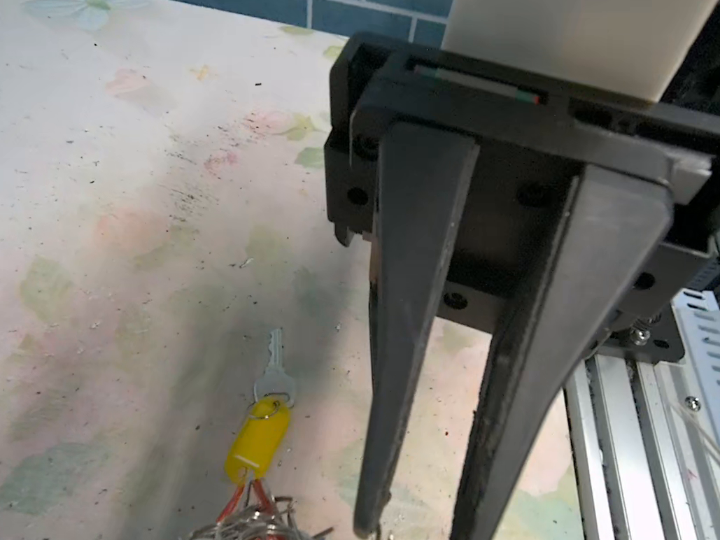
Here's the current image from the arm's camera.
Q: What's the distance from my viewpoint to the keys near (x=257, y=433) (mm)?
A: 249 mm
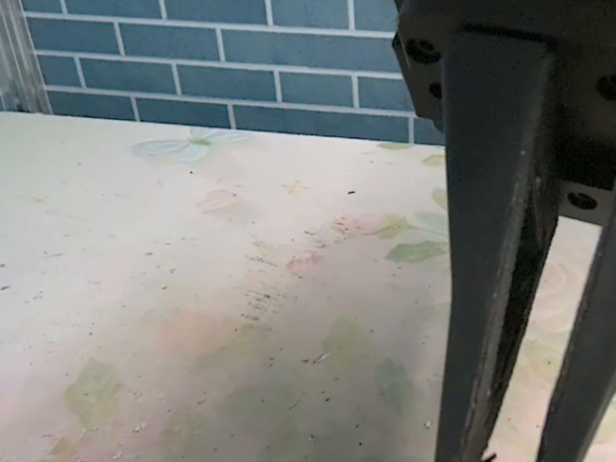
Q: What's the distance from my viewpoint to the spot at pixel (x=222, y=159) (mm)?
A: 637 mm
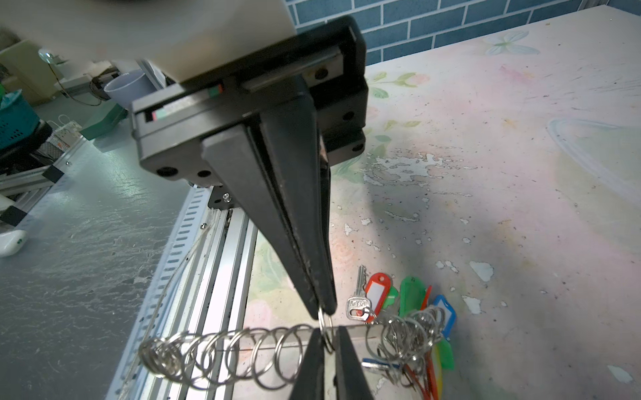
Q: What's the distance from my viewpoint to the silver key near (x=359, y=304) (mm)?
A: 226 mm
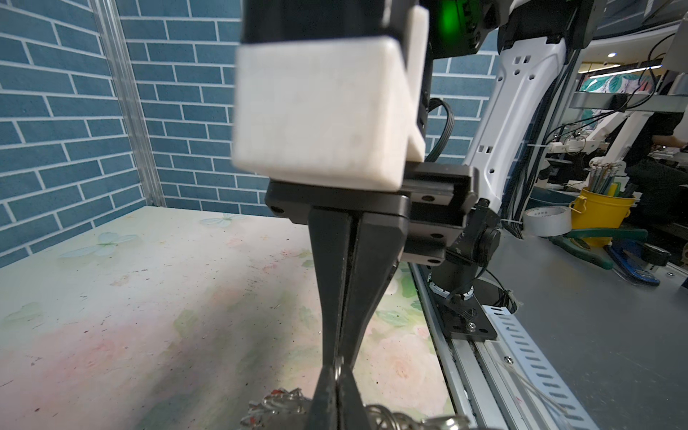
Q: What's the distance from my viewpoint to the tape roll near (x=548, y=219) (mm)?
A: 620 mm
